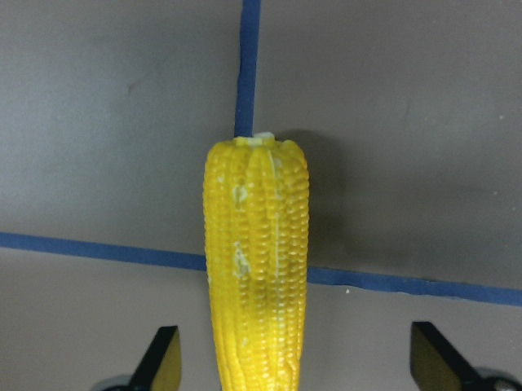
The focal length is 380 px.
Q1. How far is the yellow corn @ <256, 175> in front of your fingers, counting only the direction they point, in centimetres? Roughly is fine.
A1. approximately 1 centimetre

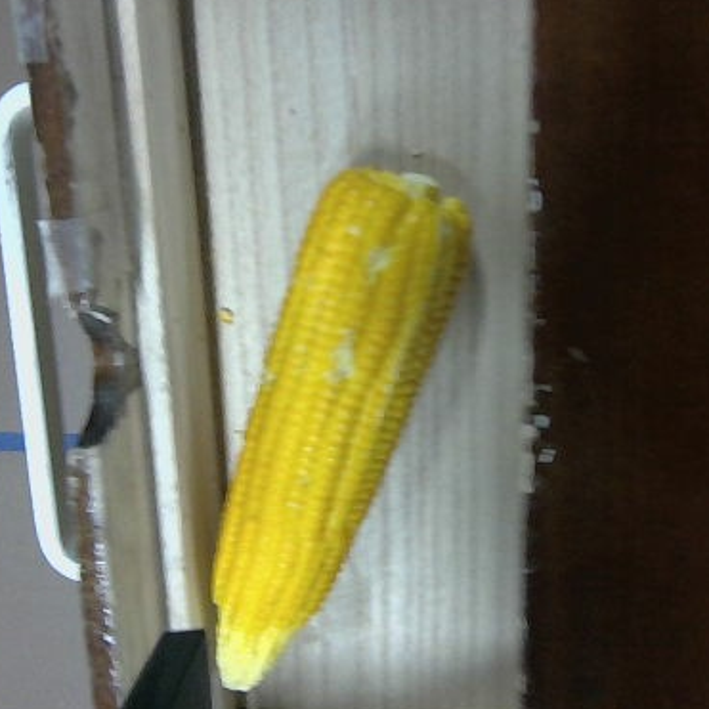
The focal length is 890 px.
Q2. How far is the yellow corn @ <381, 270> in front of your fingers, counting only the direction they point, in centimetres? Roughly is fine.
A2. approximately 10 centimetres

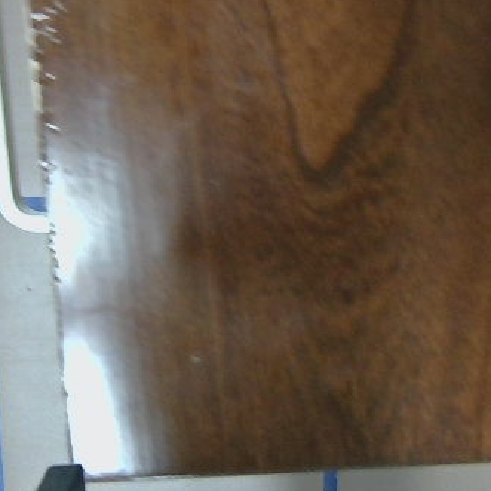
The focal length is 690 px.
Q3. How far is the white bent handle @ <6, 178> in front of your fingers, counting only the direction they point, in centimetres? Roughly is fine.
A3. approximately 26 centimetres

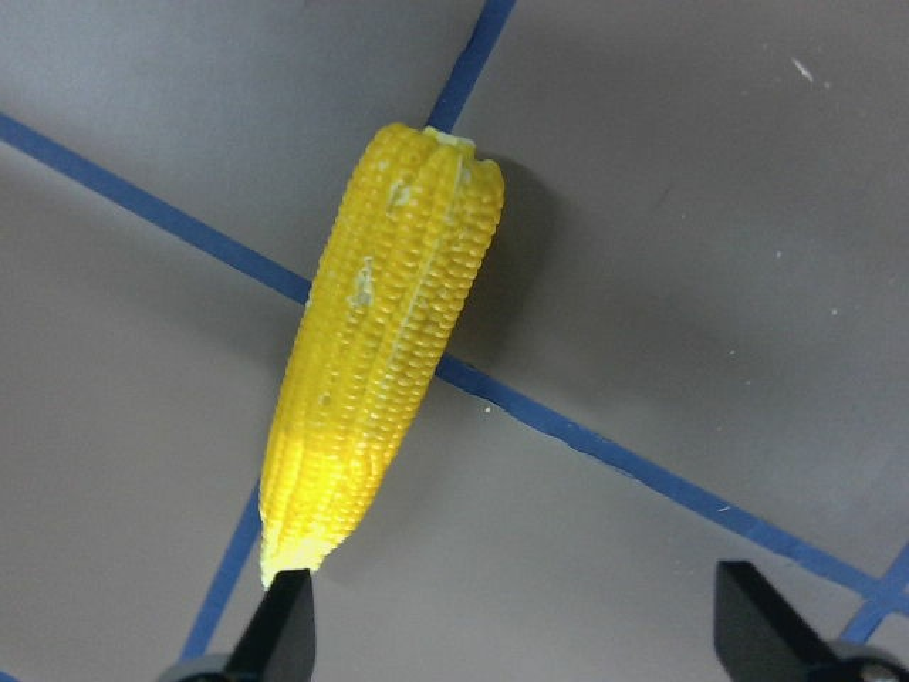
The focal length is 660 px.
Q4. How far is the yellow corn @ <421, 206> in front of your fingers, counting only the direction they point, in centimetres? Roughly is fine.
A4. approximately 6 centimetres

